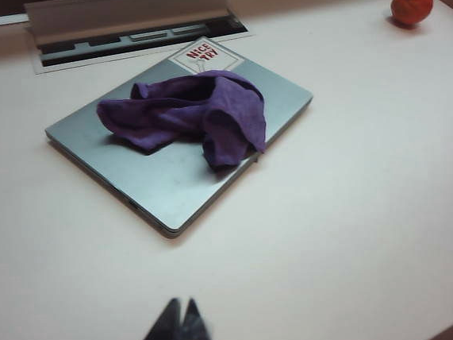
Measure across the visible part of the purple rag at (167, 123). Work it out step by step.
Actual size ~ 20.0 cm
Edge pixels: (110, 130), (263, 113)
Apparent size = sqrt((263 - 110)**2 + (130 - 113)**2) = 154 px
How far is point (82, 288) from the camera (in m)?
0.362
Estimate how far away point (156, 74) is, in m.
0.559
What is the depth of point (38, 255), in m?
0.379
